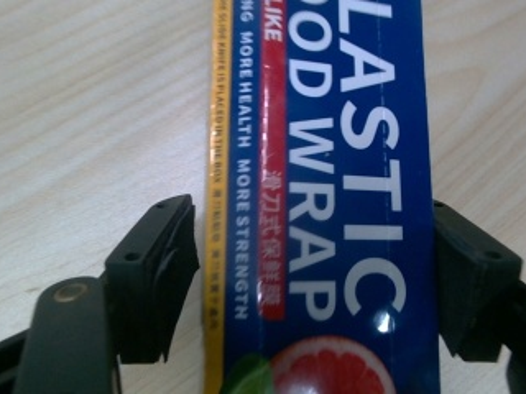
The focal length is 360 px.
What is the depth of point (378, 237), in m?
0.079
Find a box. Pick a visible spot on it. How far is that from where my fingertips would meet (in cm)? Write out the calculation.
Where the fingertips would meet: at (292, 220), depth ≈ 11.4 cm
Box: at (324, 197), depth ≈ 7.9 cm
Forward = object depth - fingertip depth = 7.9 - 11.4 = -3.5 cm
Right of the fingertips ≈ 0.4 cm
Down from the fingertips ≈ -0.7 cm
Straight-line distance = √(forward² + right² + down²) = √((-3.5)² + 0.4² + (-0.7)²) = 3.6 cm
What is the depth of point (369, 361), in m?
0.073
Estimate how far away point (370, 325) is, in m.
0.075
